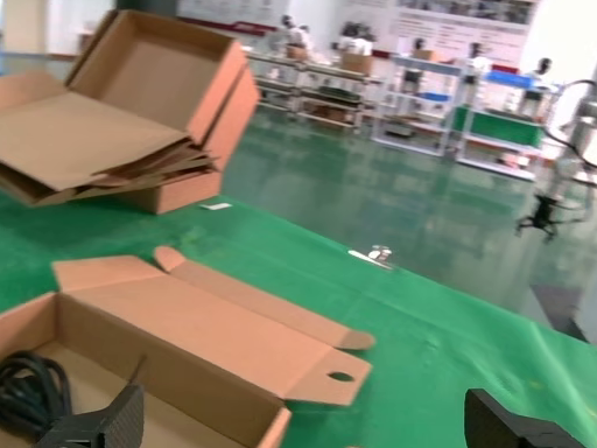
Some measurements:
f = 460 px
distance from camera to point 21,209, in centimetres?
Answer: Approx. 65.8 centimetres.
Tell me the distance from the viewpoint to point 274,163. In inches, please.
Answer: Approx. 149.9 inches.
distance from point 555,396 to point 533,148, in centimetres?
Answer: Approx. 490.6 centimetres.
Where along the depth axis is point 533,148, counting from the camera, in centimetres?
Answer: Approx. 479.0 centimetres.
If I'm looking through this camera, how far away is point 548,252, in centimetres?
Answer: Approx. 303.0 centimetres.
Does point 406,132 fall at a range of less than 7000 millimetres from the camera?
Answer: Yes.
